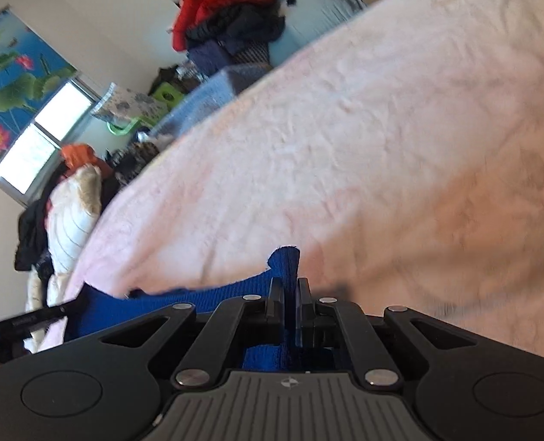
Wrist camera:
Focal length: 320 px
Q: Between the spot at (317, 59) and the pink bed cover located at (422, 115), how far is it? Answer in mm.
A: 240
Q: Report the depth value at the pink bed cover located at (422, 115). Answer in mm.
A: 193
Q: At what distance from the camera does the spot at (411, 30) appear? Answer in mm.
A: 259
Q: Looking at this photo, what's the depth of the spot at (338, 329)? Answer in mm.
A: 83
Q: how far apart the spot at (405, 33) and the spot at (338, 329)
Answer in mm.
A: 308
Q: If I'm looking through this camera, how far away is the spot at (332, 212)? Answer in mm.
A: 209
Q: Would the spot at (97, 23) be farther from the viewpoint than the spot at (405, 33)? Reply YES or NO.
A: YES
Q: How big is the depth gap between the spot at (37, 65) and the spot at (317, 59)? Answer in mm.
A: 1538
